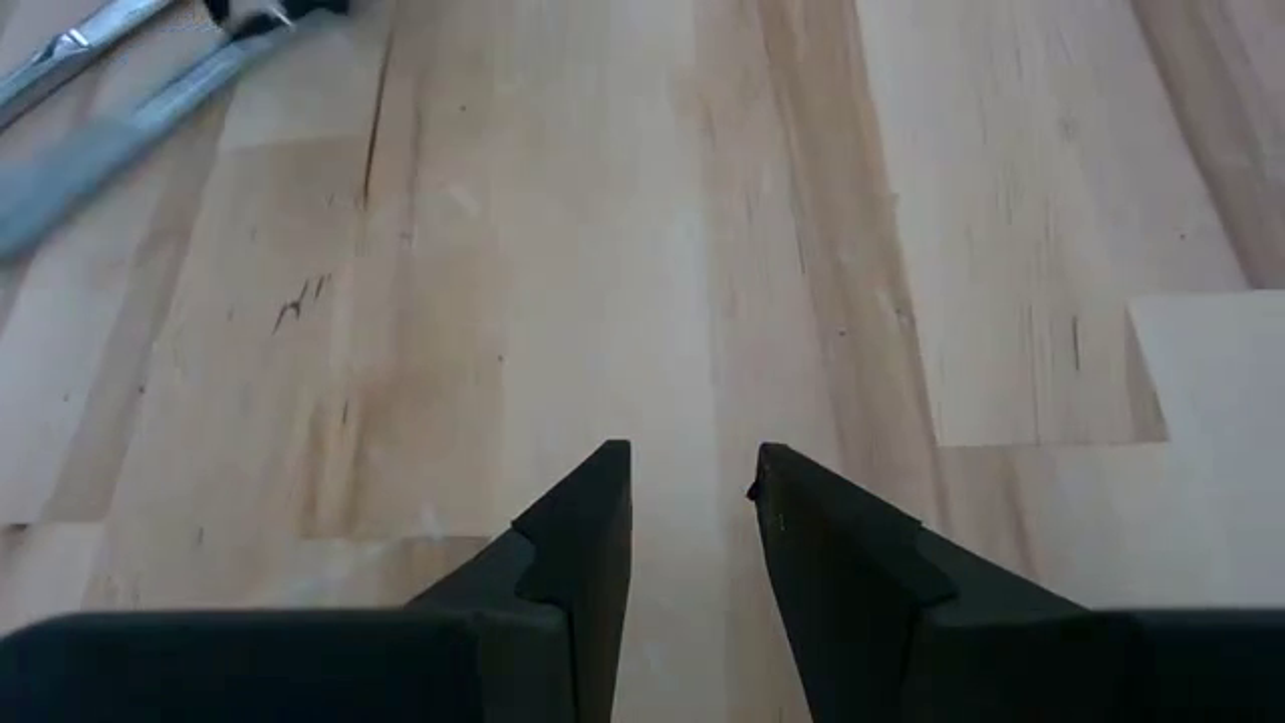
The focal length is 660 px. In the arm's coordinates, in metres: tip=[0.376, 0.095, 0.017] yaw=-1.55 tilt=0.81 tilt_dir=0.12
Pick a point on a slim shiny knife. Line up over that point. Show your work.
Slim shiny knife: at (73, 49)
Spot straight below the gripper: (709, 511)
Offset right in the image ≈ -0.187 m
Offset up in the image ≈ 0.141 m
Image right, in the arm's axes = (cos(yaw), sin(yaw)) = (cos(-1.55), sin(-1.55)) = (0.021, -1.000)
Image up, in the arm's axes = (-sin(yaw), cos(yaw)) = (1.000, 0.021)
Move = offset right × image right + offset up × image up = -0.187 × (0.021, -1.000) + 0.141 × (1.000, 0.021) = (0.137, 0.190) m
Goal = tip + move = (0.376, 0.095) + (0.137, 0.190) = (0.513, 0.285) m
Length of the move = √(0.137² + 0.190²) = 0.234 m
Lined up before moving (within 0.02 m)? 0.234 ≥ 0.02, so no
